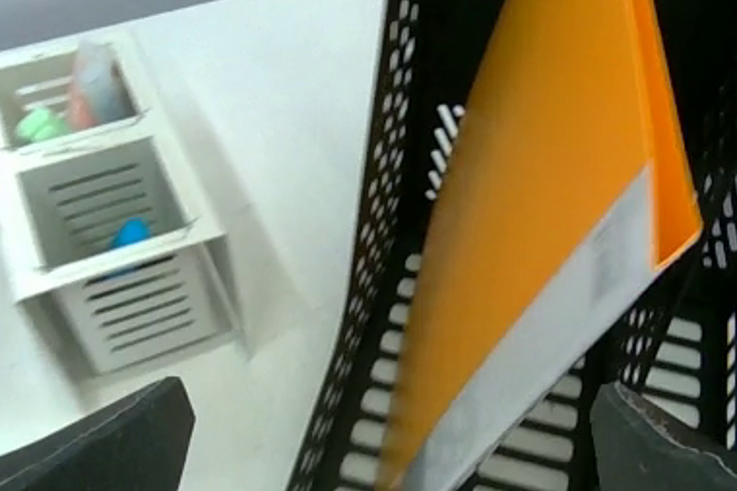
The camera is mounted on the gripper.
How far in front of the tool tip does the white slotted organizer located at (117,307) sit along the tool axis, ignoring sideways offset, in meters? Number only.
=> 0.189
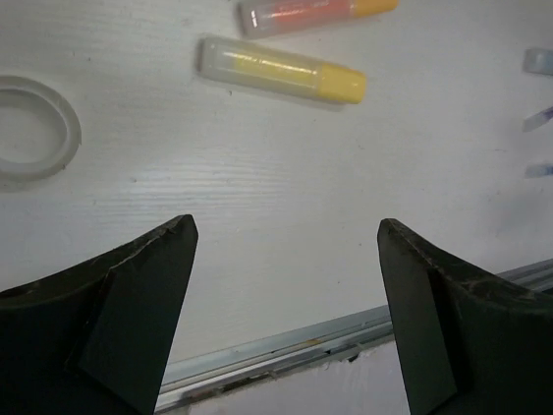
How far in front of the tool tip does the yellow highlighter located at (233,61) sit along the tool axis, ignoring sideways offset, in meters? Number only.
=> 0.125
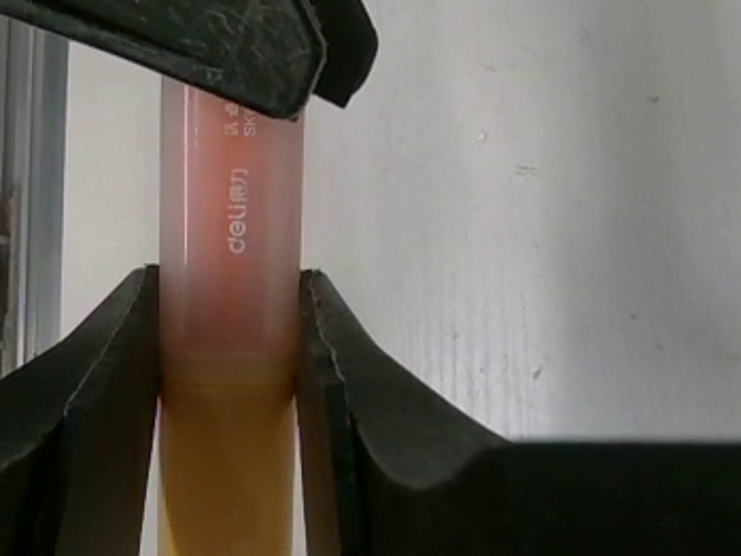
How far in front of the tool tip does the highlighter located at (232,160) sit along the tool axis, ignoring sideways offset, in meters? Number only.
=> 0.006
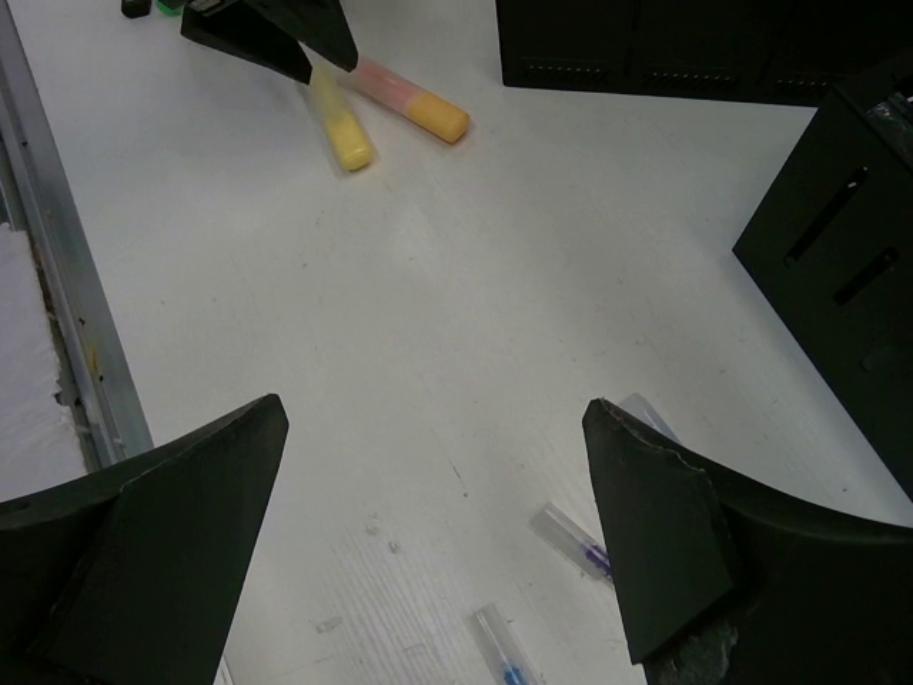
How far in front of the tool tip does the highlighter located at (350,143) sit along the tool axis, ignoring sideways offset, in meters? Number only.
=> 0.269
